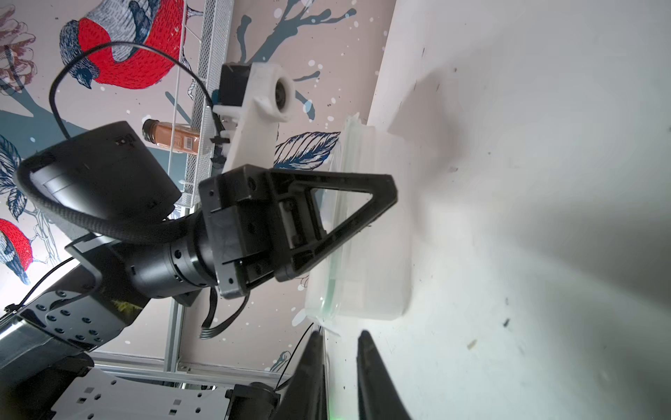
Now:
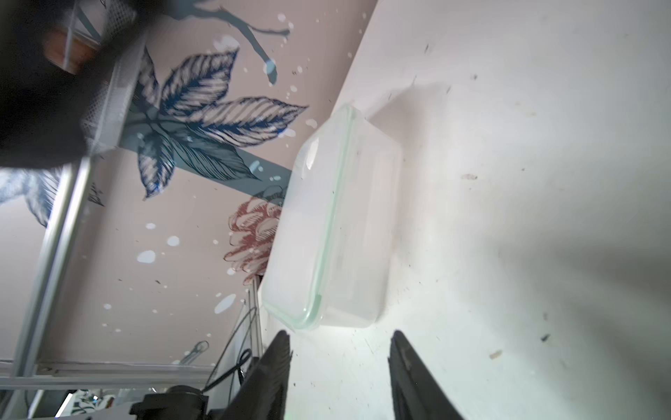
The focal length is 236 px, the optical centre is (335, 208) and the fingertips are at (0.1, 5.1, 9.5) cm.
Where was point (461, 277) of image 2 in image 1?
[448, 270]
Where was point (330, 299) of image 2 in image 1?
[346, 286]
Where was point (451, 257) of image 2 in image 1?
[441, 251]
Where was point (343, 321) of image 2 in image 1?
[369, 314]
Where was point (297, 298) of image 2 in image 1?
[318, 290]
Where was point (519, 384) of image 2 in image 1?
[488, 373]
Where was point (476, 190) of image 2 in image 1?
[457, 182]
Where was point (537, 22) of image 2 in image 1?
out of view
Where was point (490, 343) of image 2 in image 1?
[468, 333]
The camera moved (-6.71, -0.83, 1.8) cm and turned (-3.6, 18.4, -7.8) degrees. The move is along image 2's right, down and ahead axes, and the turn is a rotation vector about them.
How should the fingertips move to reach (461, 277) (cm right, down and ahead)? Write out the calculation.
In image 1: (448, 270)
Lens distortion: small
With the camera's turn undone = (448, 270) rotated by (3.6, -18.4, 7.8) degrees = (357, 258)
Parallax in x = 357 - 461 = -104 px
Pixels from centre = 357 - 335 = 22 px
Depth = (focal length * move right - pixels from centre * move ahead) / parallax = (236 * (-6.71) - 22 * 1.8) / (-104) = (-1583.56 - 39.6) / (-104) = -1623.16 / (-104) = 15.6 cm
Right of the camera: about 8.4 cm
Down from the camera: about 4.3 cm
Offset = (right, down, depth) - fingertips = (8.4, 4.3, 15.6) - (0.1, 5.1, 9.5) = (8.3, -0.8, 6.1) cm
Between the fingers? no
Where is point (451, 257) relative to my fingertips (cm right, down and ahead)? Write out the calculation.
In image 1: (441, 251)
Lens distortion: small
With the camera's turn undone = (441, 251) rotated by (3.6, -18.4, 7.8) degrees = (353, 241)
Parallax in x = 353 - 451 = -98 px
Pixels from centre = 353 - 335 = 18 px
Depth = (focal length * move right - pixels from centre * move ahead) / parallax = (236 * (-6.71) - 18 * 1.8) / (-98) = (-1583.56 - 32.4) / (-98) = -1615.96 / (-98) = 16.5 cm
Right of the camera: about 8.1 cm
Down from the camera: about 3.2 cm
Offset = (right, down, depth) - fingertips = (8.1, 3.2, 16.5) - (0.1, 5.1, 9.5) = (8.0, -1.9, 7.0) cm
Between the fingers? no
